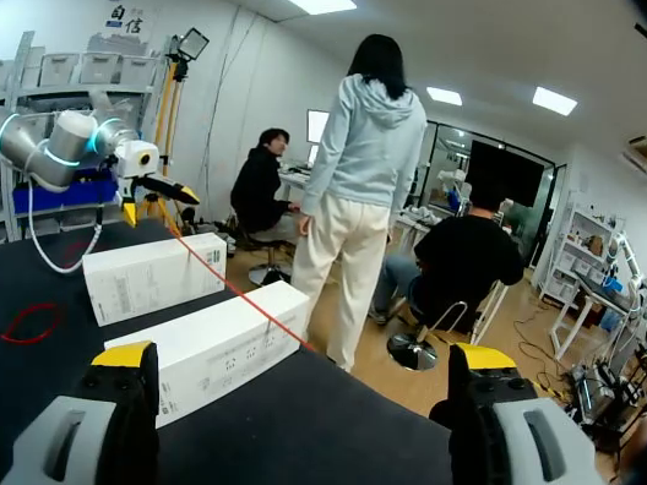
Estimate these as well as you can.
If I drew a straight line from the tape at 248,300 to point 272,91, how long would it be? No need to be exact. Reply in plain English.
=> Approximately 10 feet.
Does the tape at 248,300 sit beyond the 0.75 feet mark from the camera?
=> yes
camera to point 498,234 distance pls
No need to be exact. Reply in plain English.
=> 3 feet from the camera.
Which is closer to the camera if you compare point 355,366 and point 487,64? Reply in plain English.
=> That's point 355,366.
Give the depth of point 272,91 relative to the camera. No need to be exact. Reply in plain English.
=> I'd estimate 9 feet.
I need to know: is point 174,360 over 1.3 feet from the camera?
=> no
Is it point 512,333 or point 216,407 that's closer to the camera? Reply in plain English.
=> That would be point 216,407.
